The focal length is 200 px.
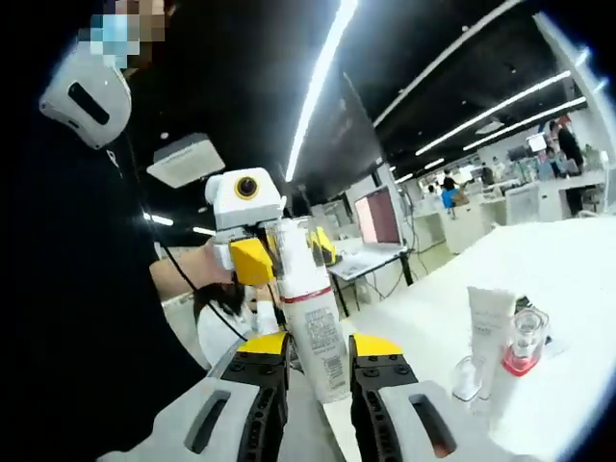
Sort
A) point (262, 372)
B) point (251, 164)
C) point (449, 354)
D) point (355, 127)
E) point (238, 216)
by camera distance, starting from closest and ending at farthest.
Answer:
point (262, 372) < point (238, 216) < point (449, 354) < point (355, 127) < point (251, 164)

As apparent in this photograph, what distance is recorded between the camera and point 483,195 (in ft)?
7.20

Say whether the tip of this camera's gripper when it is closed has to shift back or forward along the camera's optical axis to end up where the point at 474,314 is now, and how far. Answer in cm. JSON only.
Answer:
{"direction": "forward", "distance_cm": 2.8}

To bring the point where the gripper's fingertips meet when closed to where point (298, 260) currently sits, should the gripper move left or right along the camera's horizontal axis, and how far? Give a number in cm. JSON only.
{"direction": "left", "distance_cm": 2.2}

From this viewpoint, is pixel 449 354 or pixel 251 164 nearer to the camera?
pixel 449 354

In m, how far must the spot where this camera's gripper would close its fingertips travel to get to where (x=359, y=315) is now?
0.53

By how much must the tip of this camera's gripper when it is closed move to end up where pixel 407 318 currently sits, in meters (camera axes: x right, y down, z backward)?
(0.222, 0.156, -0.352)

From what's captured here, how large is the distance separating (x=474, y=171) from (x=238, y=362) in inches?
214.67

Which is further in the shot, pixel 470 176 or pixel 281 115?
pixel 470 176

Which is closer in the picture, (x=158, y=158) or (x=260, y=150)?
(x=158, y=158)

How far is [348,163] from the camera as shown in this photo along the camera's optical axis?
0.74 m

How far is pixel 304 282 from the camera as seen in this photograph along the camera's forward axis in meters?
0.10

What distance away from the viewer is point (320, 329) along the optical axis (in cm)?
10.1

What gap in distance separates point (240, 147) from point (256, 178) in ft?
10.21

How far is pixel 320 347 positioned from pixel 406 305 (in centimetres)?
53.7

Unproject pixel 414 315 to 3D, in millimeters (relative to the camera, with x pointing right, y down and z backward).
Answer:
(253, 205, -479)

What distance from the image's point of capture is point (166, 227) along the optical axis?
3.70 m

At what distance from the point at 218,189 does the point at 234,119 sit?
2558 mm

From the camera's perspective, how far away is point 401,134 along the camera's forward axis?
3985 millimetres

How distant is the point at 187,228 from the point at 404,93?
5288mm

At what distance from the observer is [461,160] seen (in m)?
4.02

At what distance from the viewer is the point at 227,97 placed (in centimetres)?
165.4

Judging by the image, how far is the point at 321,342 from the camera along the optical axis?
102 mm

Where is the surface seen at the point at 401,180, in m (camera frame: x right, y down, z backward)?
(2.241, -1.623, -5.108)

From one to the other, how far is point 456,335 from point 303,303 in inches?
15.74

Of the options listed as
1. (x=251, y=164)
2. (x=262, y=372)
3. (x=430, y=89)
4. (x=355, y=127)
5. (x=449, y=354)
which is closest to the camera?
(x=262, y=372)

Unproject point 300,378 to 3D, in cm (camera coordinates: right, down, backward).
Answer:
(-4.0, 28.2, -33.9)
